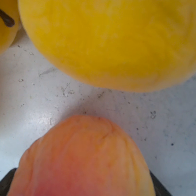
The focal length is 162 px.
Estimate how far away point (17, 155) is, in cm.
13.0
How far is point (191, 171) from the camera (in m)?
0.102
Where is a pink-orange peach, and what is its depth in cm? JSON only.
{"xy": [81, 165], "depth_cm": 6.2}
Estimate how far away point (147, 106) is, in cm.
10.4
